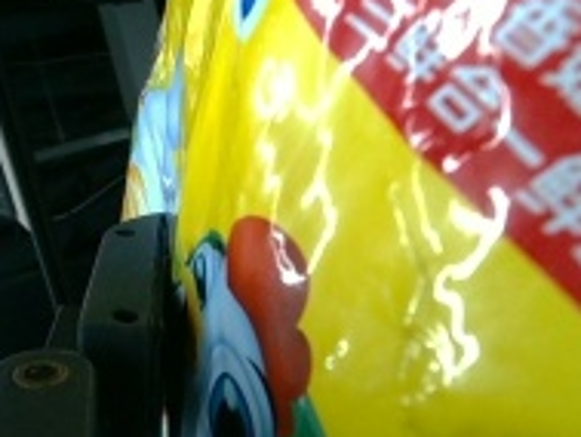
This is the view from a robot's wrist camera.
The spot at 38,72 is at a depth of 1.93 m.
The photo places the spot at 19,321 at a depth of 1.71 m.
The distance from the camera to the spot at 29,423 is 0.07 m.
